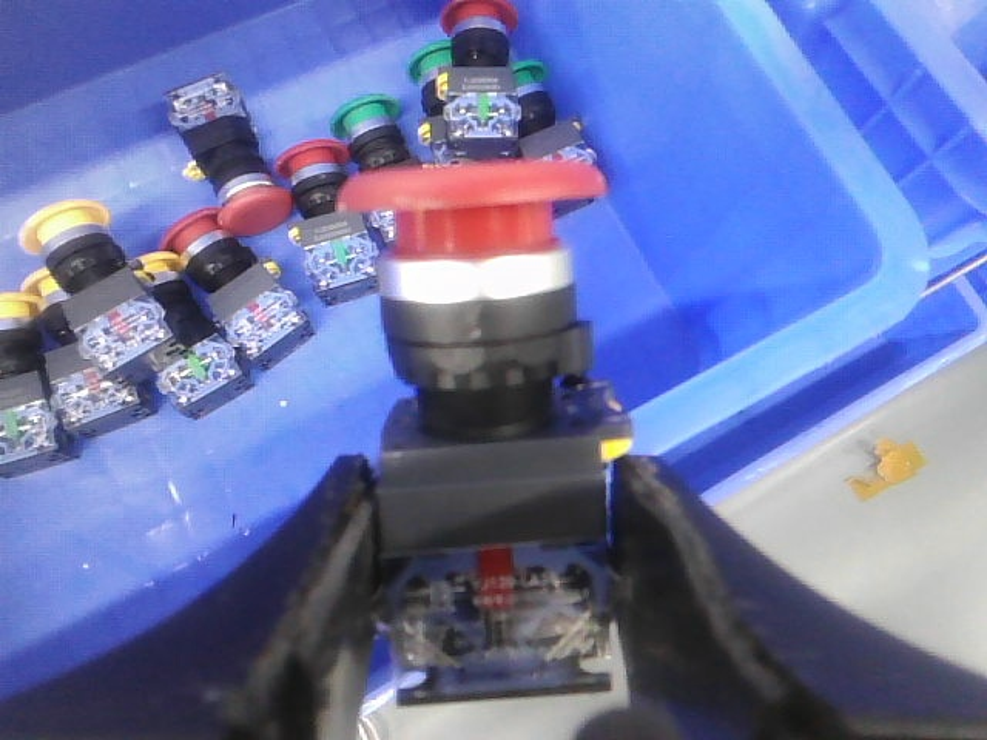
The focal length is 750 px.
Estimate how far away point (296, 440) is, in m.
0.369
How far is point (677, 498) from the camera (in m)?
0.097
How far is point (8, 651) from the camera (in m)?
0.335
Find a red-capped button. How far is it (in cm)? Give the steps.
Position in the image: (485, 208)
Endpoints: (470, 163), (476, 257)
Span in pixels = sqrt((476 - 470)^2 + (257 - 163)^2) = 94 px
Physical span ≈ 1.2 cm
Distance from the camera = focal length * physical span / span in pixels = 750 * 1.2 / 94 = 9.6 cm
